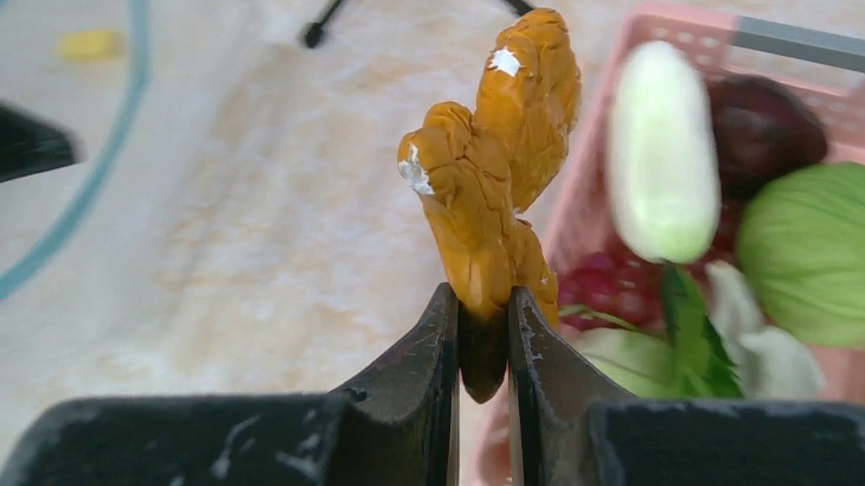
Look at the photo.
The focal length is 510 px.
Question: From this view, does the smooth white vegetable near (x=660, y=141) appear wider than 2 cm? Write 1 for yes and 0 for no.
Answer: 1

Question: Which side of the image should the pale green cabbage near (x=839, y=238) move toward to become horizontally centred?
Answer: left

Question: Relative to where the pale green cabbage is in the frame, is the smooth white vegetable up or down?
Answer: up

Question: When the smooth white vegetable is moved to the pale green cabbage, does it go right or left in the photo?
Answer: right

